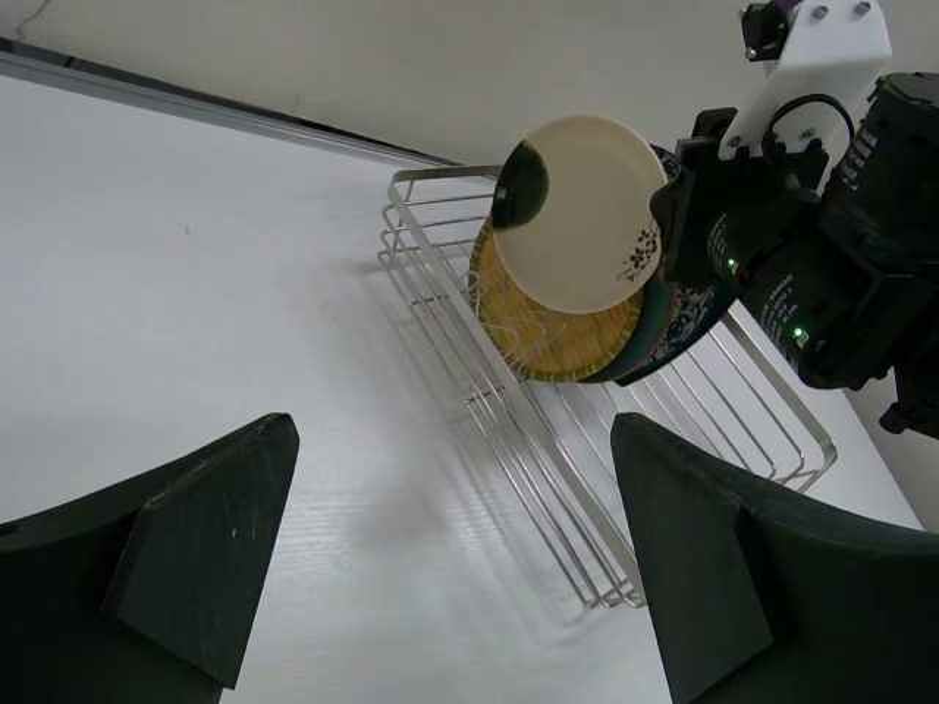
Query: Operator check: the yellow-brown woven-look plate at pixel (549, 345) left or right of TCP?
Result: right
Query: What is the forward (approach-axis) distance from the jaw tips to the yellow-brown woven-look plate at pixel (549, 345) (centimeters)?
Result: 26.0
